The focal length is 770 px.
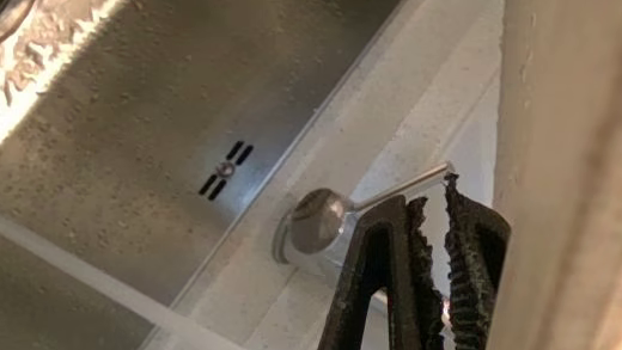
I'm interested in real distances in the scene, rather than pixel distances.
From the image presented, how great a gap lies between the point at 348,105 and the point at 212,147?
4.06 inches

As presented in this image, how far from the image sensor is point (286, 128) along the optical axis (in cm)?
56.3

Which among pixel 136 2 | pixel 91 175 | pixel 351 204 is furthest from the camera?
pixel 136 2

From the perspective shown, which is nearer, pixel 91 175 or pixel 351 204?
pixel 351 204

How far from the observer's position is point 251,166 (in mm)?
555

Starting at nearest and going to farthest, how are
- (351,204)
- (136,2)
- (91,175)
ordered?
(351,204) < (91,175) < (136,2)

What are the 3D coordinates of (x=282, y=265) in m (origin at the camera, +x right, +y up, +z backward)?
(-0.021, -0.066, -0.562)

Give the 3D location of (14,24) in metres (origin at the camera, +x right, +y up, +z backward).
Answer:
(-0.212, 0.107, -0.581)

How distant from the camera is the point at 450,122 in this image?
0.647 meters

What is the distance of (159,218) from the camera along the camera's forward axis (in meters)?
0.549

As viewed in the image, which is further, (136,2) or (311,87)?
(136,2)

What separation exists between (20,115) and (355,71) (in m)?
0.256

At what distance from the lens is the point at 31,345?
520 mm

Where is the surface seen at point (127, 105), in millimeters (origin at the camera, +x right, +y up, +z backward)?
(-138, 51, -598)

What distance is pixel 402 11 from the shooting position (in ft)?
1.951

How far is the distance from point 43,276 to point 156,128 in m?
0.133

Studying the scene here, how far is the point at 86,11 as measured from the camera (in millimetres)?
621

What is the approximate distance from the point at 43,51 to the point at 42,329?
0.213 m

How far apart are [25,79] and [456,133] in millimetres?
338

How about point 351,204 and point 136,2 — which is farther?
point 136,2

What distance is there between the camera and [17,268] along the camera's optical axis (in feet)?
1.803

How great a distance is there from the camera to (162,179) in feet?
1.848

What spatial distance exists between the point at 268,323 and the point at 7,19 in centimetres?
28.7
